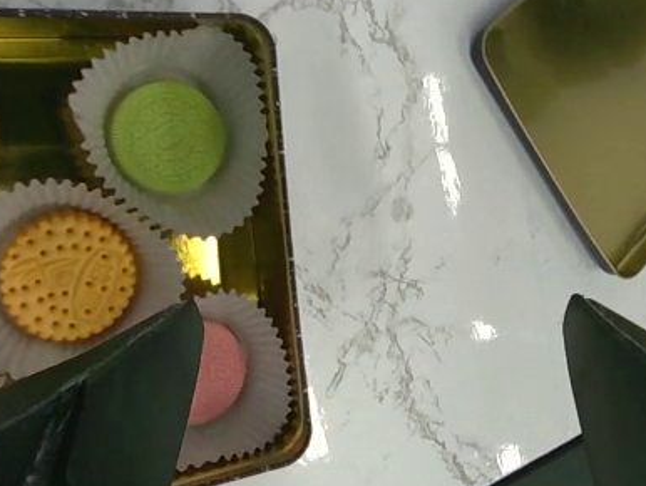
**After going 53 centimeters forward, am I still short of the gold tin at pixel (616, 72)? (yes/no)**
No.

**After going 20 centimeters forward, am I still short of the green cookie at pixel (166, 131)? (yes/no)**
No.

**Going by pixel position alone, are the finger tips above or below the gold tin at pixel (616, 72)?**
Below.

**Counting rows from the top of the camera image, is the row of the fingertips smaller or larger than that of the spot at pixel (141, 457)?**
Smaller.

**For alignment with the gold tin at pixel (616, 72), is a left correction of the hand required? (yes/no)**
No.

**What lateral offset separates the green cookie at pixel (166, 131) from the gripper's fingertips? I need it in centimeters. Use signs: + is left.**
+8.4

